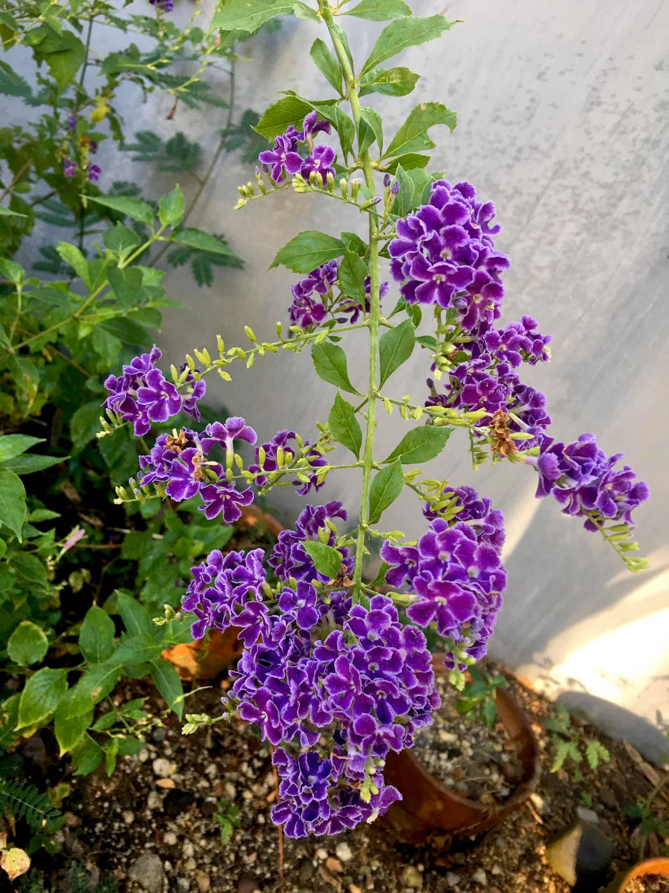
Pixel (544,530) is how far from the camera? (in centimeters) Roughly 82.5 cm from the viewpoint.
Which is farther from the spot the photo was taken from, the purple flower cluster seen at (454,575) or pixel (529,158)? The farther one is pixel (529,158).
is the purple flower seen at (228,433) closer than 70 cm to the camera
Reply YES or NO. YES
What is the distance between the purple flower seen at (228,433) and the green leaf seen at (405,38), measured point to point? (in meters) Estimated: 0.235 m.
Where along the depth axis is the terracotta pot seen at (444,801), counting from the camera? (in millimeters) The camera is 655 mm from the terracotta pot seen at (444,801).
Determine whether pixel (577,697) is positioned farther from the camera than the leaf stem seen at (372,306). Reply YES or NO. YES
